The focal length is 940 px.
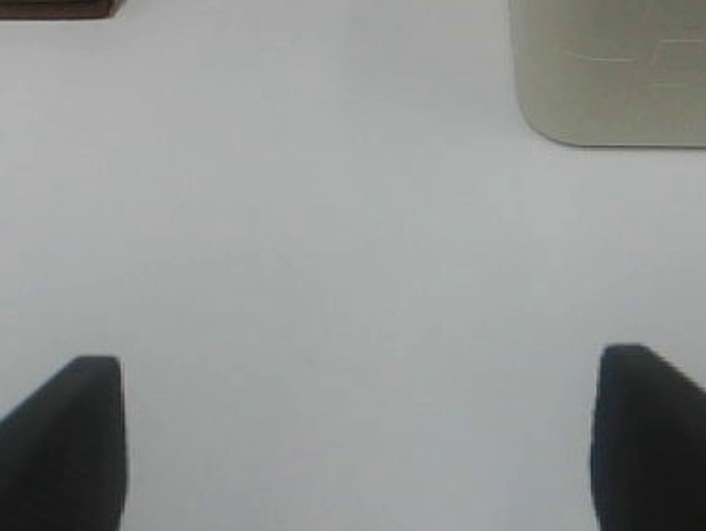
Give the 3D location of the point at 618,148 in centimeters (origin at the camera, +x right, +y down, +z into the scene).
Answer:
(12.9, -5.7, 45.8)

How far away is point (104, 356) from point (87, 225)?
0.071 metres

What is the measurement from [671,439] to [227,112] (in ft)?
1.329

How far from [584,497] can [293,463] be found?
0.364 feet

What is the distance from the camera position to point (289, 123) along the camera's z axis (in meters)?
0.475

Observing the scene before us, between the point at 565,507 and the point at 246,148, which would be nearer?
the point at 565,507

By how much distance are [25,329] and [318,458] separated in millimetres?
141

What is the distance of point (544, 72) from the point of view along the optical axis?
0.427 metres

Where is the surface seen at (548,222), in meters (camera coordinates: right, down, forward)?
(0.090, -0.020, 0.437)

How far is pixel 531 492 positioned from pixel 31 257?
0.241 m

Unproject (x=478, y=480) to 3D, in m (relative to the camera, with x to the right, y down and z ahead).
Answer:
(0.048, 0.082, 0.372)

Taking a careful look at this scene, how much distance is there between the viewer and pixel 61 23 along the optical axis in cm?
52.2

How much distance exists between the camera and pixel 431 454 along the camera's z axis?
14.87 inches

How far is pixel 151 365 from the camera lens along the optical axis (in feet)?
1.322

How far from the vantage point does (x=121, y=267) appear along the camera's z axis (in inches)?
16.94

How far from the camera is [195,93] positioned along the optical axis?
48.9cm

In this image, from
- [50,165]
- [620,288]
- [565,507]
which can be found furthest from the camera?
[50,165]

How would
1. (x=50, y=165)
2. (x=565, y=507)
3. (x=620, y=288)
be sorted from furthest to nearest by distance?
(x=50, y=165) → (x=620, y=288) → (x=565, y=507)

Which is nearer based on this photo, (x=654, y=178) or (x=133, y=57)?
(x=654, y=178)

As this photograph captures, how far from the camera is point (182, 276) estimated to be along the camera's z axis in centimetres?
42.6

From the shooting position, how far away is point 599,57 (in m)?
0.403

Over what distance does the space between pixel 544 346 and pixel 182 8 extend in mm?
281

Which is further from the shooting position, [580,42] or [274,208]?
[274,208]
